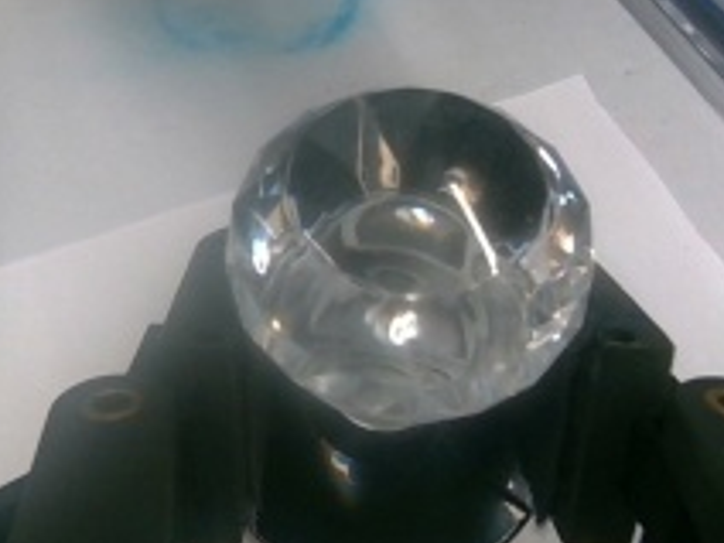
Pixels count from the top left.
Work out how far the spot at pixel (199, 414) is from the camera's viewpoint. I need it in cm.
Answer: 7.5
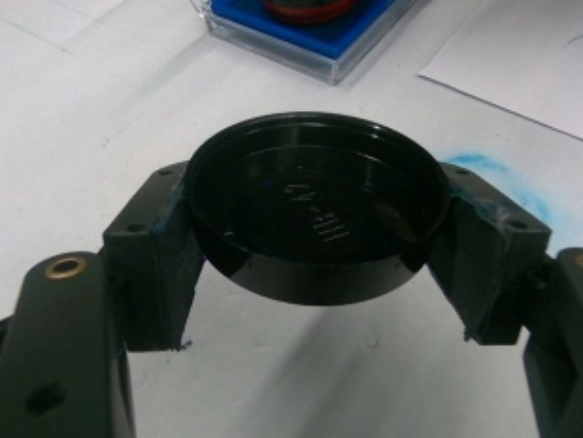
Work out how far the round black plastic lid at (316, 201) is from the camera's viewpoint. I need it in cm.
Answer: 10.5
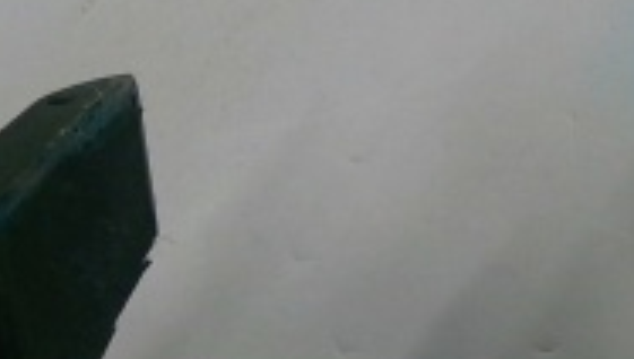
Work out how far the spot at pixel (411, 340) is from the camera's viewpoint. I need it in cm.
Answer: 13.3
